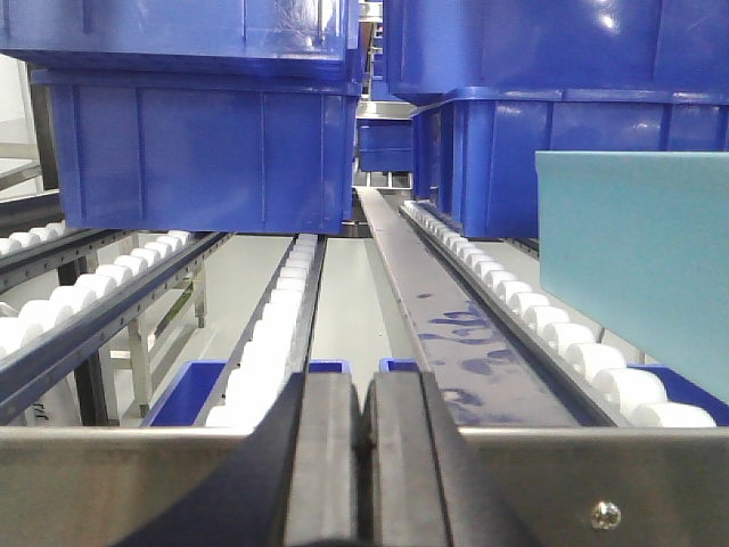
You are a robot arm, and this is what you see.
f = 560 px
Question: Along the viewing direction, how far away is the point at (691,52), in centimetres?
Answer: 67.5 centimetres

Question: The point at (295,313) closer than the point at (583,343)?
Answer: no

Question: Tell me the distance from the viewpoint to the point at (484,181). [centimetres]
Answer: 62.8 centimetres

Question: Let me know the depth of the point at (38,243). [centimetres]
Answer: 59.7 centimetres

